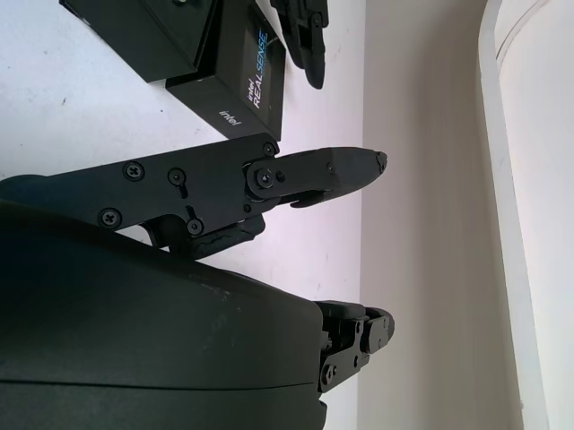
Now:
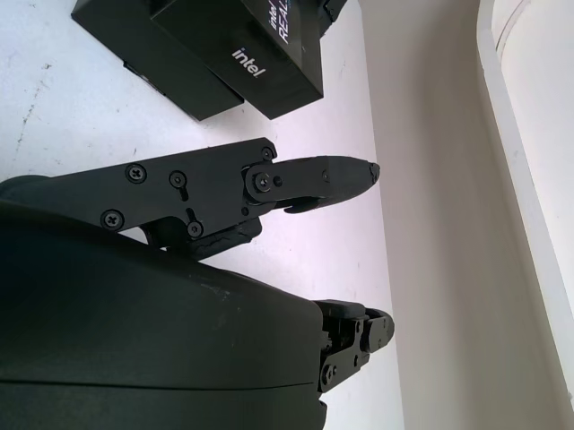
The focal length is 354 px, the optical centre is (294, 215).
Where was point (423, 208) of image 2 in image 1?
[404, 207]
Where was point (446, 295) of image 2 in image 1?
[416, 296]
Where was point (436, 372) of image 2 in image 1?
[396, 371]
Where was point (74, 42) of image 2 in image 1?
out of view
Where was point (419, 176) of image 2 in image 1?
[404, 174]
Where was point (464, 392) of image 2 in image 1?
[421, 393]
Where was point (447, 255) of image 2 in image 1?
[421, 257]
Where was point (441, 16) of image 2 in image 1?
[447, 15]
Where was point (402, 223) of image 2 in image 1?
[381, 220]
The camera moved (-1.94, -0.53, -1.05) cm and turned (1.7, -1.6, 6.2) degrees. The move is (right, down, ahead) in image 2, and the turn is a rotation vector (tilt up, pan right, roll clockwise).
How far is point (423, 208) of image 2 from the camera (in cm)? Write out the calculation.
Same point in image 1: (404, 207)
Lens distortion: small
Corrected for the turn = (404, 207) rotated by (-1.7, 1.6, -6.2) degrees = (414, 205)
Disparity in x = 414 - 423 = -9 px, too small to triangulate
Estimated depth ≈ 59.7 cm
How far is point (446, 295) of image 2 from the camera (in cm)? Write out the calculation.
Same point in image 1: (416, 296)
Lens distortion: small
Corrected for the turn = (416, 296) rotated by (-1.7, 1.6, -6.2) degrees = (437, 294)
Disparity in x = 437 - 446 = -9 px, too small to triangulate
Estimated depth ≈ 54.4 cm
